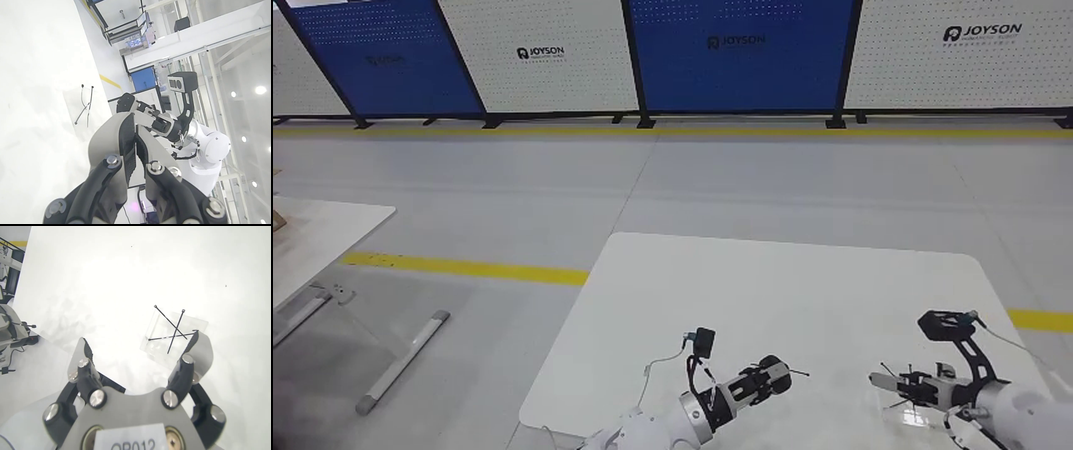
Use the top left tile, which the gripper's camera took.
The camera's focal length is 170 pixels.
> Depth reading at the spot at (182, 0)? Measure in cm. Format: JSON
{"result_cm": 482}
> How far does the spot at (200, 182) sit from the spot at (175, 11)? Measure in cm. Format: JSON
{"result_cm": 547}
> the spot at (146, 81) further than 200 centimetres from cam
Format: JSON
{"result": true}
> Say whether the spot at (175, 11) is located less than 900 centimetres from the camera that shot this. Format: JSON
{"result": true}
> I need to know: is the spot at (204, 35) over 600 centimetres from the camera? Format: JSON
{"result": false}
